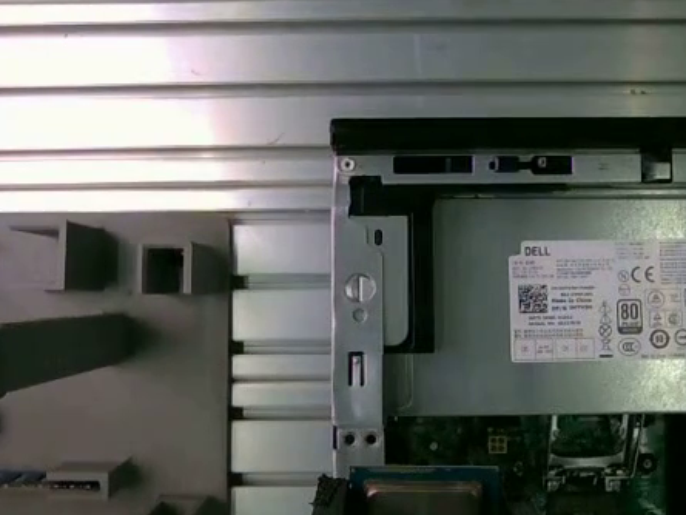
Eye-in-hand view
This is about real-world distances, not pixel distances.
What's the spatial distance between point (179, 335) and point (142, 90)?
They're about 156 mm apart.

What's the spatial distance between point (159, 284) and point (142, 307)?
They're about 40 mm apart.

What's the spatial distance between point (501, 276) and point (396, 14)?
They're about 235 mm apart.

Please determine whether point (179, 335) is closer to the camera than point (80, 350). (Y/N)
N

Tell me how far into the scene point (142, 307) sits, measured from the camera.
I'd estimate 379 mm.

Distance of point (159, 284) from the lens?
Its depth is about 347 mm.

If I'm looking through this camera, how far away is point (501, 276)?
Around 212 mm.

